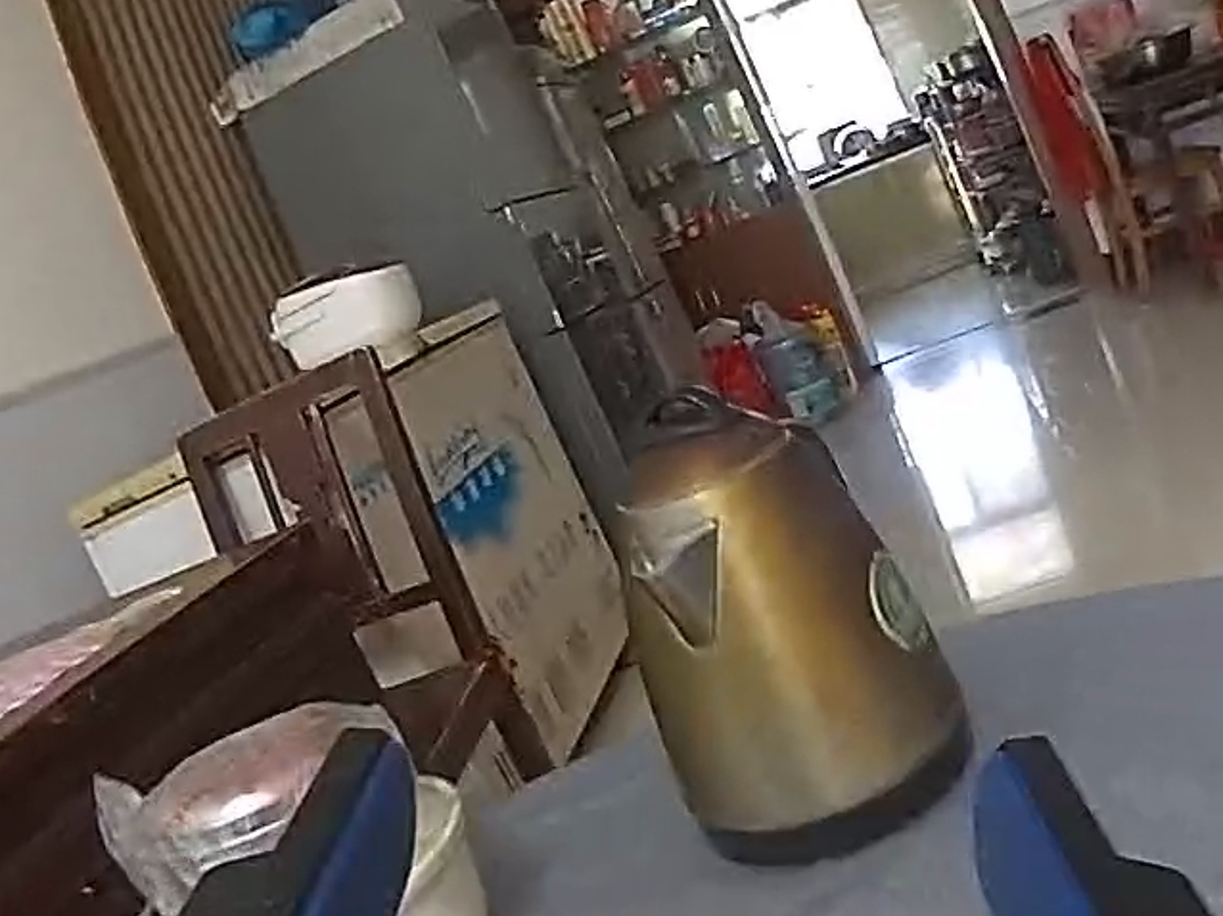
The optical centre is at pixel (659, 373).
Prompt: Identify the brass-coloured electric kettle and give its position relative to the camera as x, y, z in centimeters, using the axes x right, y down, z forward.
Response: (6.0, 12.1, 54.5)

